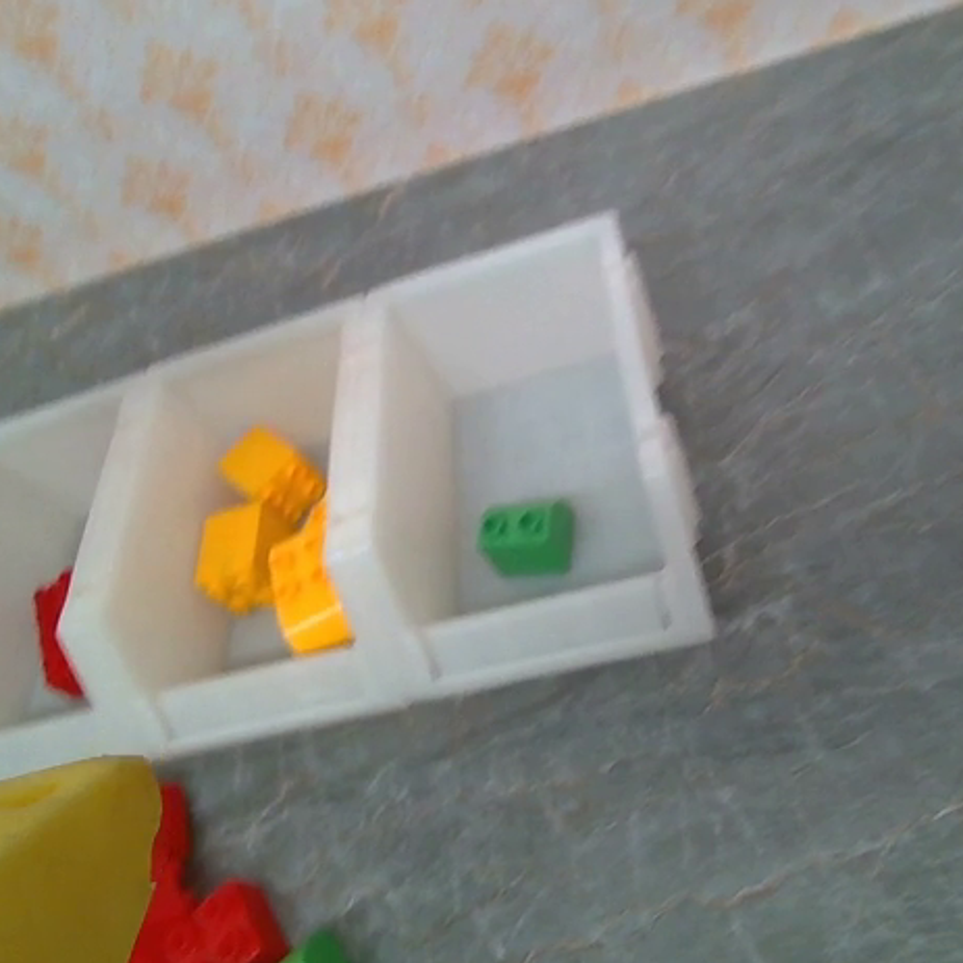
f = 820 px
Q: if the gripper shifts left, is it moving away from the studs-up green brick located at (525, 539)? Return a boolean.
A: false
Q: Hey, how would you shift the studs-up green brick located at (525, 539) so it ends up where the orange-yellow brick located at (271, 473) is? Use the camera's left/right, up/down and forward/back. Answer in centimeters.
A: left by 12.8 cm / up by 2.9 cm / forward by 6.5 cm
